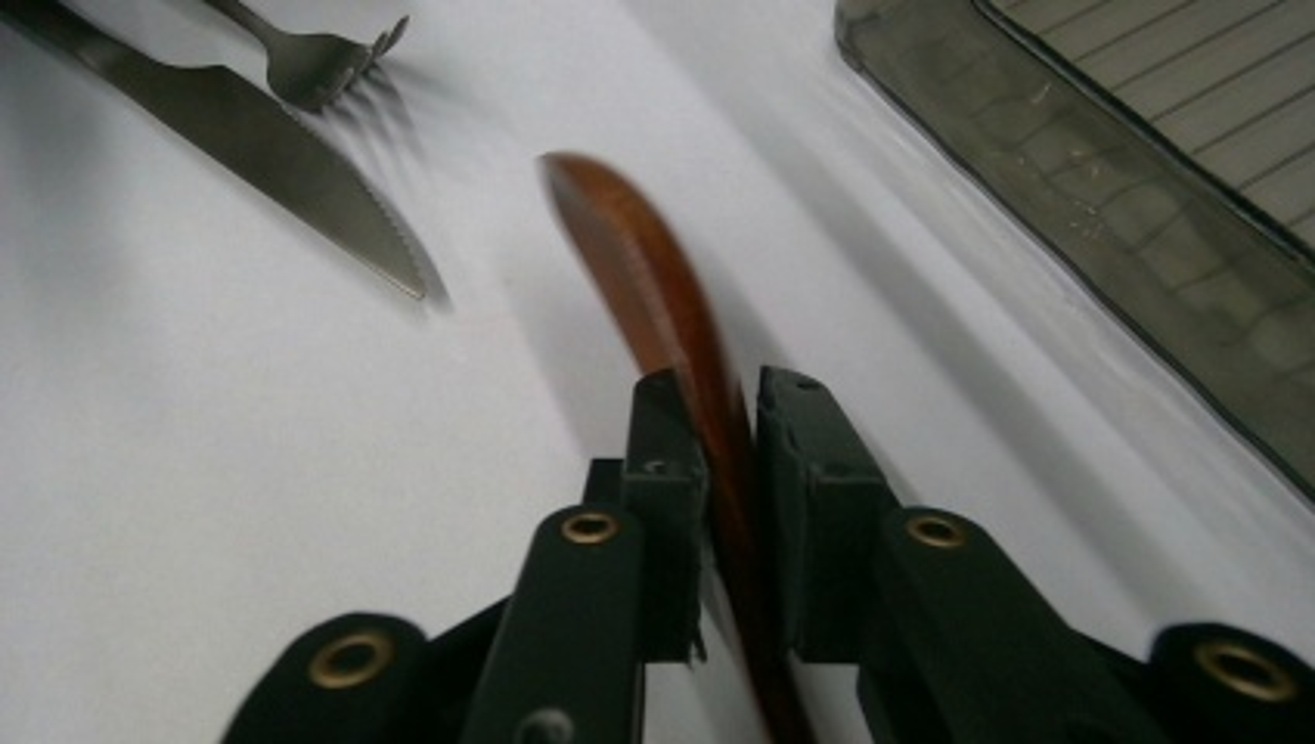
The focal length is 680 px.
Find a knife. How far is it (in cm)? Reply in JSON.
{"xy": [206, 103], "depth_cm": 16.2}
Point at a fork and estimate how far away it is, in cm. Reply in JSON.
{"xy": [320, 63], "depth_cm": 16.6}
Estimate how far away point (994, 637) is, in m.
0.05
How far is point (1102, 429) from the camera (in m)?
0.11
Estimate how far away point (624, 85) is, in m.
0.15
